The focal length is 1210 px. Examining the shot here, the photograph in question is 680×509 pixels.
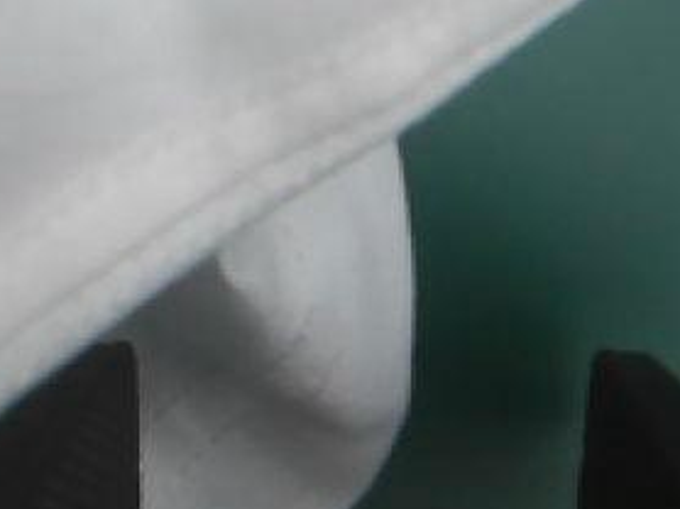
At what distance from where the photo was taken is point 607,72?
137mm

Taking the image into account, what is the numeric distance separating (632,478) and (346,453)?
4.2cm

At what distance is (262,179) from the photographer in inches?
4.56

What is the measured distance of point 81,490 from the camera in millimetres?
103

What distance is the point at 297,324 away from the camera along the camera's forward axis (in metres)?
0.128

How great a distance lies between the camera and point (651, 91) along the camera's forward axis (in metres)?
0.138

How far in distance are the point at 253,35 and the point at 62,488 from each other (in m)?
0.046

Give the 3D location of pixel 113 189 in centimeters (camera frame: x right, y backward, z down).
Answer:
(-2.1, -11.0, -0.6)

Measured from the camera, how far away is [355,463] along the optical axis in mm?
143

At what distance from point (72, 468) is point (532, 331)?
0.063 m

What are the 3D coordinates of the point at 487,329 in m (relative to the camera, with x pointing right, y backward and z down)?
(0.017, -0.143, 0.009)

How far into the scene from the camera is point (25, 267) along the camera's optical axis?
0.106 meters

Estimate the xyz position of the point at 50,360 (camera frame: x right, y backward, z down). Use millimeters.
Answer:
(-25, -108, 9)

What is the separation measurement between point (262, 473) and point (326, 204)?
0.033m

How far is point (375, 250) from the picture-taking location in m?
0.134

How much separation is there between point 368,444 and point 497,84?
4.4 centimetres

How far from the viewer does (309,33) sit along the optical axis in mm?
118

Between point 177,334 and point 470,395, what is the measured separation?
0.036m
